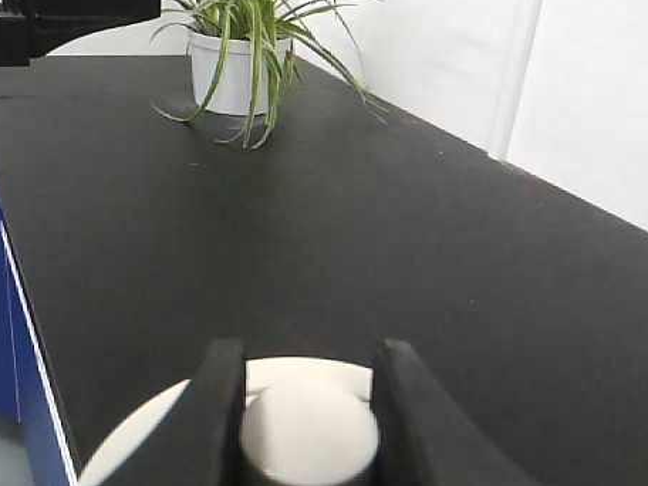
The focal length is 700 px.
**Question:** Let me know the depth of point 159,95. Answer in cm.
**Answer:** Depth: 123.5 cm.

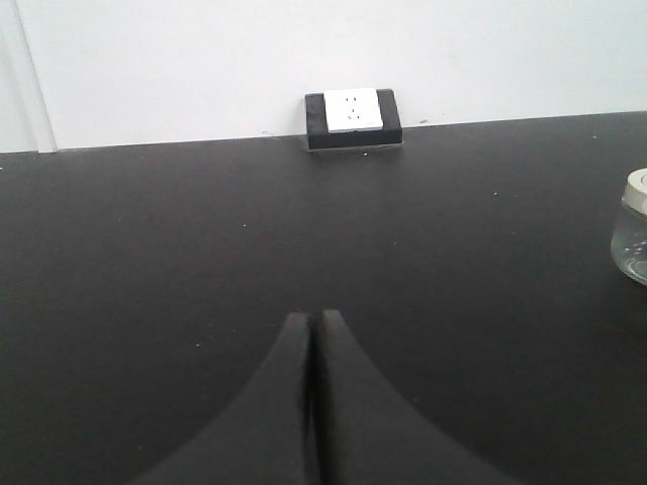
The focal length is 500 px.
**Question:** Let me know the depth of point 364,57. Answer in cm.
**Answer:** Depth: 80.2 cm.

